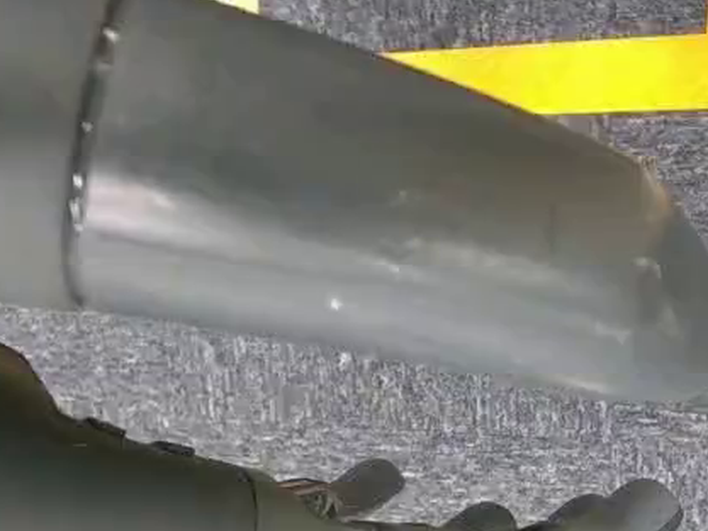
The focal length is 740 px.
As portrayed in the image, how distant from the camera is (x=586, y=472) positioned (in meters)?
0.67

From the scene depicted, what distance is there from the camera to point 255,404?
32.00 inches

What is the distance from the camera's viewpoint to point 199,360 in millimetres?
832

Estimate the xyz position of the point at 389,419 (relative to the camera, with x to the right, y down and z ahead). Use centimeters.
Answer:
(3.8, 15.8, 74.8)

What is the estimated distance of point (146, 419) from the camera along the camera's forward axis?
0.88m

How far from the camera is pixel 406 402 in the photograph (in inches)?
29.00

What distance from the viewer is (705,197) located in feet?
1.93

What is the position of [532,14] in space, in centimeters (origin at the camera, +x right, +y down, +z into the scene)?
(15.4, -21.6, 63.3)

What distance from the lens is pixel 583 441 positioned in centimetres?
66.6

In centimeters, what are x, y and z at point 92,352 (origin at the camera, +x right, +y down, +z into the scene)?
(-29.1, 10.1, 89.1)

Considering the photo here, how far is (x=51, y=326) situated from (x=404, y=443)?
17.20 inches

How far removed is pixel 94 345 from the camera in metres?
0.89

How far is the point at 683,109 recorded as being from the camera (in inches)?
23.20

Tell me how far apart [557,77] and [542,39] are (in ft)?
0.11
